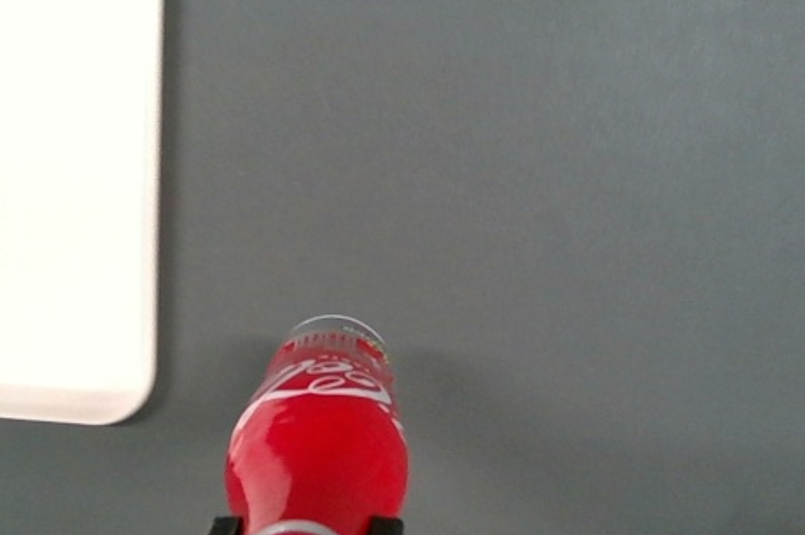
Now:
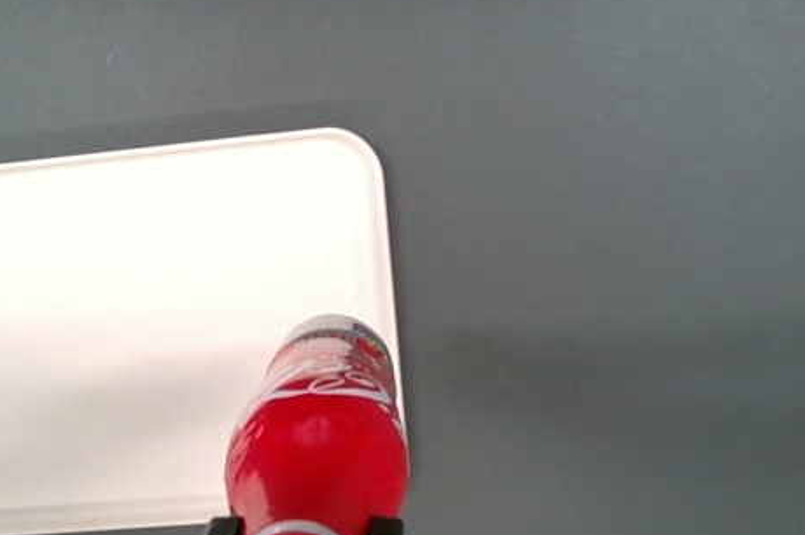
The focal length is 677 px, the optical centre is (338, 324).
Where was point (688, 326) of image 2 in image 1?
[535, 243]
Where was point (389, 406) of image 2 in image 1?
moved
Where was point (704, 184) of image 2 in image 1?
[573, 58]
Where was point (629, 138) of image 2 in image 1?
out of view
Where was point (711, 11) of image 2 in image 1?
out of view
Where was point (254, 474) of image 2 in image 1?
moved
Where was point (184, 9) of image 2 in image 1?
out of view
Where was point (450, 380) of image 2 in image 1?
[222, 269]
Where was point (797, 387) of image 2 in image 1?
[665, 347]
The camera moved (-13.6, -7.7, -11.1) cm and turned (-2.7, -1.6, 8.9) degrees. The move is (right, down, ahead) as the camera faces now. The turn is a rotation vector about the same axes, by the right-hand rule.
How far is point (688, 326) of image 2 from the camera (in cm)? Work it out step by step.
Same point in image 1: (535, 243)
Lens distortion: small
Corrected for the turn = (535, 243) rotated by (2.7, 1.6, -8.9) degrees = (540, 178)
Shift in x = 540 - 688 = -148 px
Pixels from centre = 540 - 338 = 202 px
Depth = (focal length × move right - pixels from centre × move ahead) / shift = (677 × (-13.6) - 202 × (-11.1)) / (-148) = (-9207.2 - (-2242.2)) / (-148) = -6965 / (-148) = 47.1 cm
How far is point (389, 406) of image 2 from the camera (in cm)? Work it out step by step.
Same point in image 1: it moved, so can't triangulate
Depth ≈ 19.9 cm
